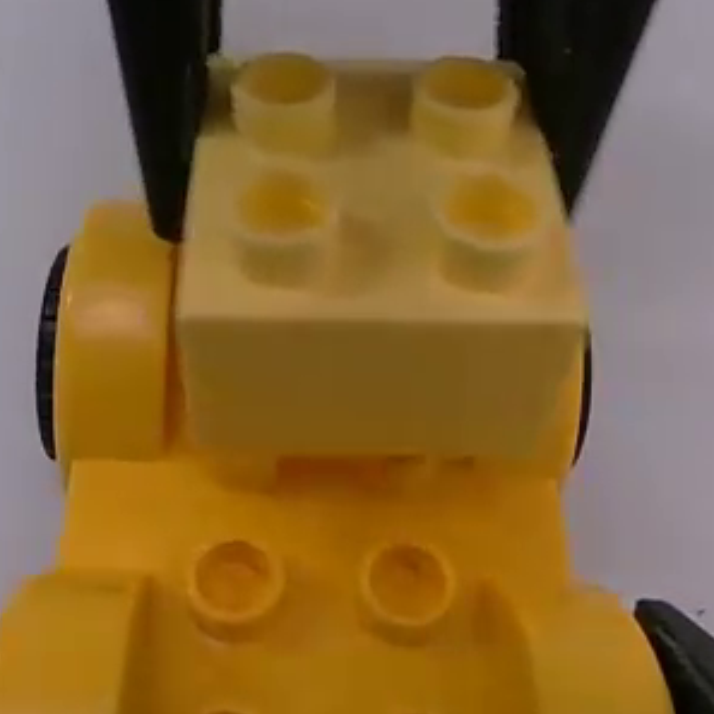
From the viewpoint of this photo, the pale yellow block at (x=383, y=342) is 8 centimeters away.
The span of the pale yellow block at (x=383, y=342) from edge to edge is 3 centimeters.
